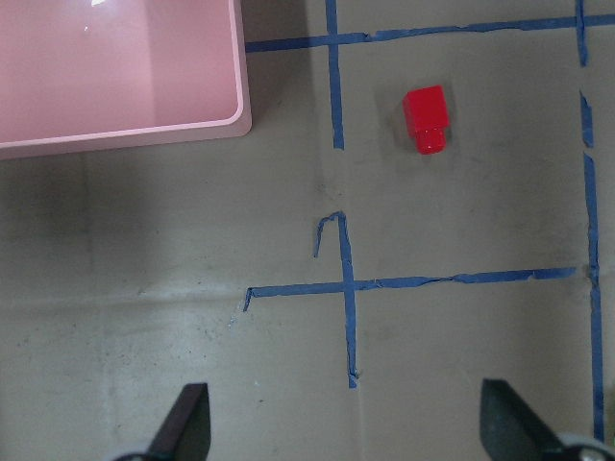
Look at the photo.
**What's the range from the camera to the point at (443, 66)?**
~0.428 m

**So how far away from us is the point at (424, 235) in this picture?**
~0.435 m

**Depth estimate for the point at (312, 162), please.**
~0.435 m

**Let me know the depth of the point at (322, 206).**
~0.437 m

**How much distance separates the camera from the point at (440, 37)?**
~0.427 m

